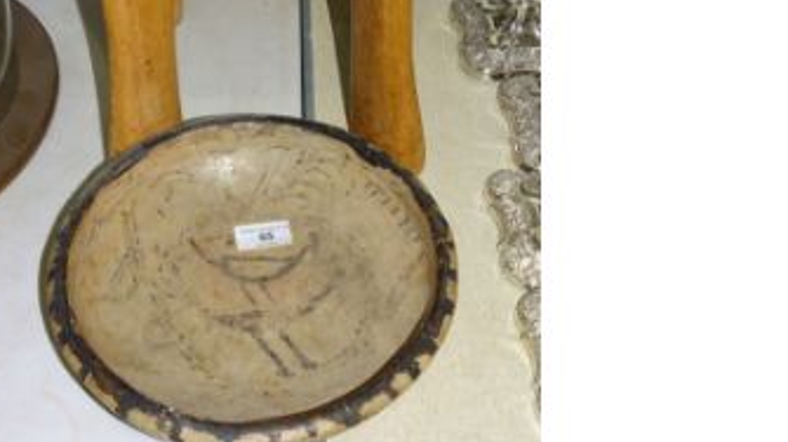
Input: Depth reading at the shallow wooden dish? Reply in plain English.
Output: Maybe 3.9ft.
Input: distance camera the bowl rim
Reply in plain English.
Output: That's 3.4ft.
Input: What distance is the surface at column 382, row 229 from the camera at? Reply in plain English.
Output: 4.0ft, roughly.
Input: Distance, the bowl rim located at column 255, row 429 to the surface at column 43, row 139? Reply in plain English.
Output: The distance is about 1.3ft.
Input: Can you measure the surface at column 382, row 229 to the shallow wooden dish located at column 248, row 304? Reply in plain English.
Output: Straight line: 0.3ft.
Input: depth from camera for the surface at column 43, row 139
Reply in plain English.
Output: 4.5ft, roughly.
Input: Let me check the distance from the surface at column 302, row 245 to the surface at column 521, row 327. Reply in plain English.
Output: Roughly 0.5ft.
